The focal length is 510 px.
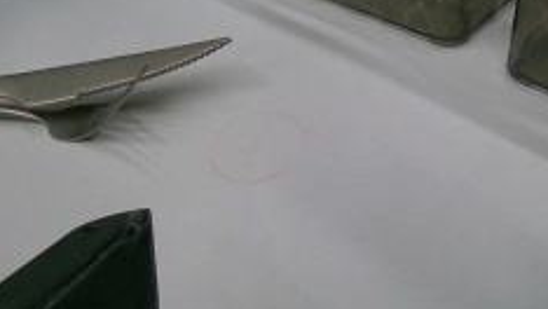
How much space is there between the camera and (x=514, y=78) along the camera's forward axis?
0.202m

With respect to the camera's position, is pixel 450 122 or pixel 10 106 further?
pixel 10 106

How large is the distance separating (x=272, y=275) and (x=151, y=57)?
0.116m

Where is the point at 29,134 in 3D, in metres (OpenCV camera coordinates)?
(-0.109, -0.008, 0.247)

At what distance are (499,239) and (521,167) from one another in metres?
0.033

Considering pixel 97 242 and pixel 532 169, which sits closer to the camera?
pixel 97 242

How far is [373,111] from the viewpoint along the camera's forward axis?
0.208m

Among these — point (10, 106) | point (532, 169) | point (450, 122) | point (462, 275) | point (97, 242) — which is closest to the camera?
point (97, 242)

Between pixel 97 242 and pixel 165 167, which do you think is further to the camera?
pixel 165 167

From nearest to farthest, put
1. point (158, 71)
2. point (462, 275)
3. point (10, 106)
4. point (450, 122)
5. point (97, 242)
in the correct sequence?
1. point (97, 242)
2. point (462, 275)
3. point (450, 122)
4. point (158, 71)
5. point (10, 106)

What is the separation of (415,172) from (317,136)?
0.044 metres

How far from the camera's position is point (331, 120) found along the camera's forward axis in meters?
0.210

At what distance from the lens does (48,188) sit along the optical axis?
0.219 m

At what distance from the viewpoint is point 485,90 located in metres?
0.202

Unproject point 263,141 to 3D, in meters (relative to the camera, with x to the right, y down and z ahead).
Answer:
(-0.003, -0.005, 0.210)

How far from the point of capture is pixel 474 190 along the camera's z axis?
169 mm

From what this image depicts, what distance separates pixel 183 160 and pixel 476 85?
12.5cm

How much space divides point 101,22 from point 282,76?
130 millimetres

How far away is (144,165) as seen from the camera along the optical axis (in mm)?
216

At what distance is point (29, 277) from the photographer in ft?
0.228

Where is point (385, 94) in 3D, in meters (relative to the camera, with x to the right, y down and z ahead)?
(0.048, -0.025, 0.214)

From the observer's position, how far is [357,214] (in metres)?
0.174

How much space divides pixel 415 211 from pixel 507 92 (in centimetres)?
7.1
